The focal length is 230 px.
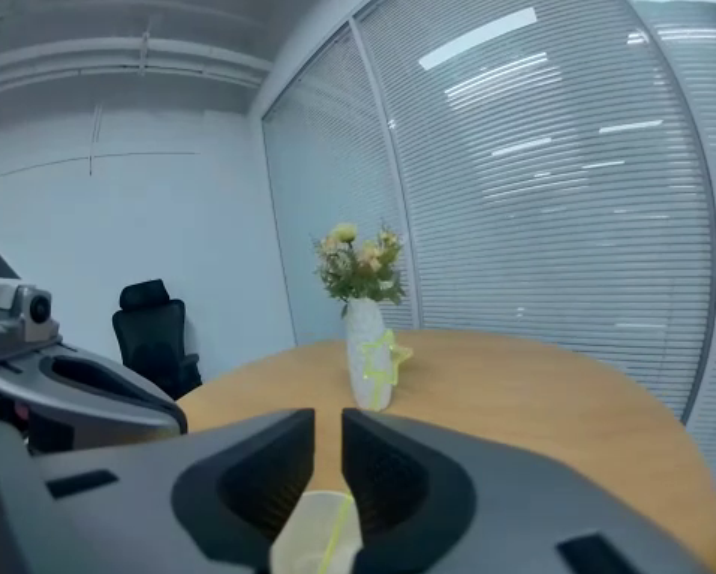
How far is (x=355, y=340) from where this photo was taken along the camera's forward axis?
1.188 feet

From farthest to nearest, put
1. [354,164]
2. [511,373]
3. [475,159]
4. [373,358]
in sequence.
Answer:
1. [354,164]
2. [475,159]
3. [511,373]
4. [373,358]

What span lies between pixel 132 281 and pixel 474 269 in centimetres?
189.2

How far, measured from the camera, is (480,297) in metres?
0.785

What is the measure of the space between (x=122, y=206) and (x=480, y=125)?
6.580 feet

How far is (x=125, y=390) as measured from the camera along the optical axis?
0.074 meters

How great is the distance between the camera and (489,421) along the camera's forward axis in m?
0.296

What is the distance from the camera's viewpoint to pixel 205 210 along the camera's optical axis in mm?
1385

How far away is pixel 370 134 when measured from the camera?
0.946 m

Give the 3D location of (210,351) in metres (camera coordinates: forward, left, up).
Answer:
(1.370, 1.050, -0.466)

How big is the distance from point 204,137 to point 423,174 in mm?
1705

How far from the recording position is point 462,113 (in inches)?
26.75

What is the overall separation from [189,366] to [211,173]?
1.415 metres

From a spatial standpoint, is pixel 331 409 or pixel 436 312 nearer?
pixel 331 409

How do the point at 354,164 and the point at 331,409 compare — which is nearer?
the point at 331,409

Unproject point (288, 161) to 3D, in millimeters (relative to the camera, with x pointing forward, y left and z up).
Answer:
(1363, 441, 853)

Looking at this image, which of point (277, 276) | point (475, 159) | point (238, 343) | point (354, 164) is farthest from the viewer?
point (277, 276)

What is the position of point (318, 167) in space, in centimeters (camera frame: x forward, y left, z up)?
(120.3, 20.9, 69.0)

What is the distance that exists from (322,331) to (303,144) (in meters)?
1.211

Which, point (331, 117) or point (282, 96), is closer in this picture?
point (331, 117)

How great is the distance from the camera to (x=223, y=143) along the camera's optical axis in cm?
146.2

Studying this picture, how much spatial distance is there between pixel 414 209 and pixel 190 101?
6.620ft

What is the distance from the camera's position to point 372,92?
86.6 centimetres
